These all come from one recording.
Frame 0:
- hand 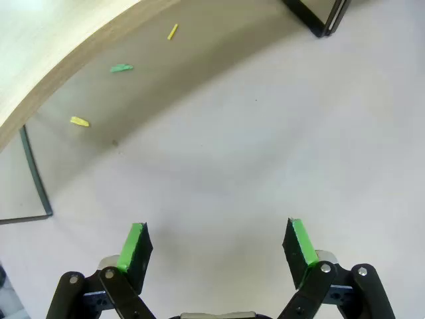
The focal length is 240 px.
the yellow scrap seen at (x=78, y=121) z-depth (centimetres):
26.1
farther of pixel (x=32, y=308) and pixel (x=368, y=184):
pixel (x=32, y=308)
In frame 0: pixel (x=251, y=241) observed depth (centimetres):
22.7
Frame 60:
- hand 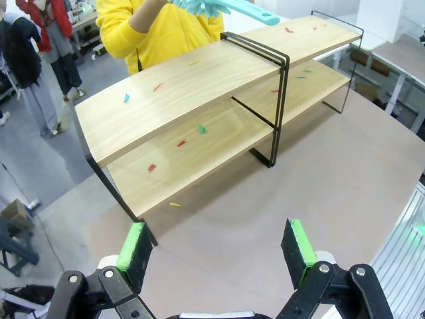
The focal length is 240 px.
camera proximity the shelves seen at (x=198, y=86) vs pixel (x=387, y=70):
shelves seen at (x=198, y=86)
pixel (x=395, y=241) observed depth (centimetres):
63.9
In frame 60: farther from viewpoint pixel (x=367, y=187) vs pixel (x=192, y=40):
pixel (x=192, y=40)
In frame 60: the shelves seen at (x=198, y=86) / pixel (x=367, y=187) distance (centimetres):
58.3
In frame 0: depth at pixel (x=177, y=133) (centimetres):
24.4
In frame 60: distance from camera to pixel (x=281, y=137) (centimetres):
78.9
